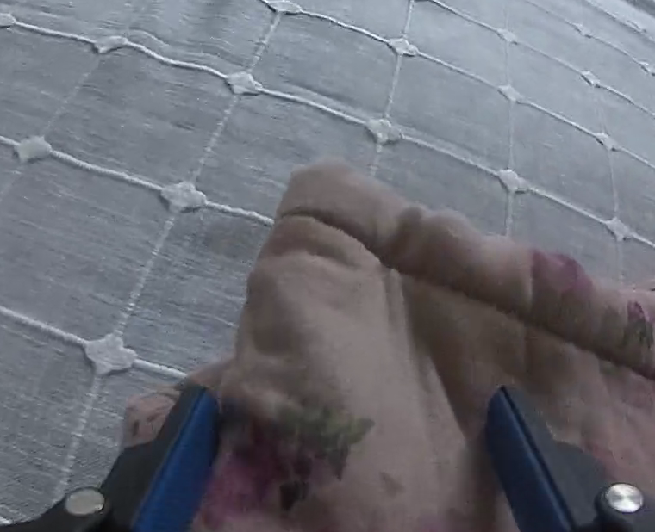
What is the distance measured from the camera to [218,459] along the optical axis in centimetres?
9.8

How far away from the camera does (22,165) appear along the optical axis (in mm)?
188

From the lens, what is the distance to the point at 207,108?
8.80 inches

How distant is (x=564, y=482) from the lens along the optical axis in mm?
72

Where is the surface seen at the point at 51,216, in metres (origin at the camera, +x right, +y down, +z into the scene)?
(-0.104, -0.019, 0.181)

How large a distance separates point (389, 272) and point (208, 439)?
57 mm

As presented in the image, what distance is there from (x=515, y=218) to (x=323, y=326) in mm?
164

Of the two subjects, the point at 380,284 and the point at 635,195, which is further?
the point at 635,195

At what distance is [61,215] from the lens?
0.18 metres

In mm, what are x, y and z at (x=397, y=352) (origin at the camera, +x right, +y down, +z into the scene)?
(15, 19, 113)

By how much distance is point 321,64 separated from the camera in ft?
0.84

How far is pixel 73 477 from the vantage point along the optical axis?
141mm

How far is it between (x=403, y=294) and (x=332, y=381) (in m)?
0.03

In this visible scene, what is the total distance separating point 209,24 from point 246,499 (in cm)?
23.6

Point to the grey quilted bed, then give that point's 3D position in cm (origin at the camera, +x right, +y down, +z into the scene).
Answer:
(113, 85), at (-9.8, -8.1, 21.7)

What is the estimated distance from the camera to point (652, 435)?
0.398 feet

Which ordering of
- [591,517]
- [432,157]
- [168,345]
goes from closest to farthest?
[591,517]
[168,345]
[432,157]

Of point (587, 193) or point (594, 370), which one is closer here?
point (594, 370)
